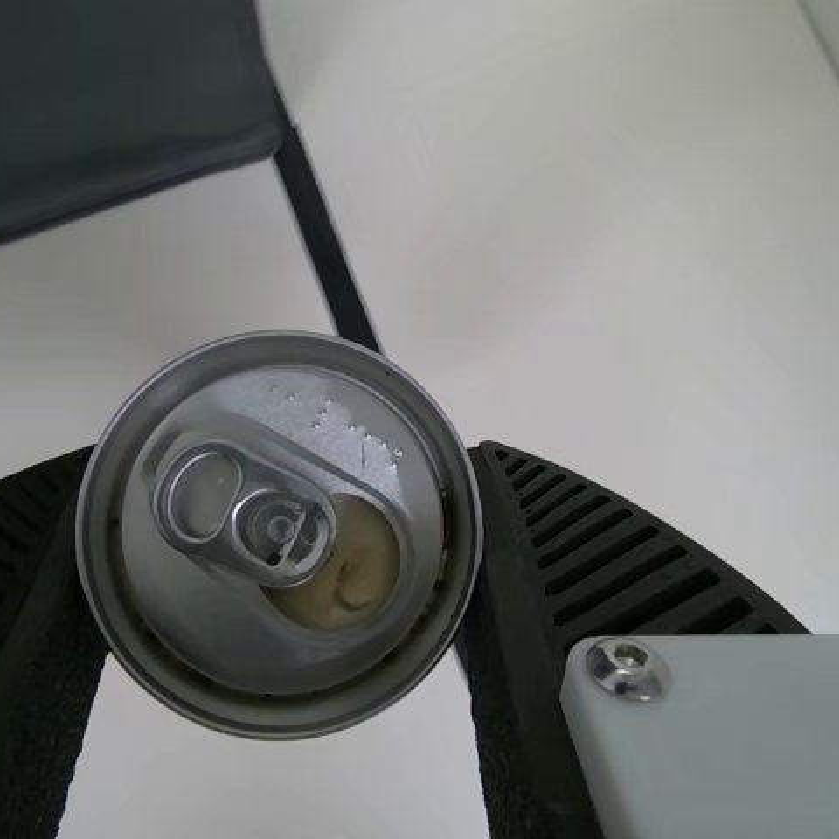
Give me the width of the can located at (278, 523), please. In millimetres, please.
55 millimetres

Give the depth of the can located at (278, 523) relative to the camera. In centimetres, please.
9.1 centimetres

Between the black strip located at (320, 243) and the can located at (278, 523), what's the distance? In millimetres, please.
295 millimetres

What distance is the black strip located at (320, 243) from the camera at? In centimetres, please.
36.6 centimetres

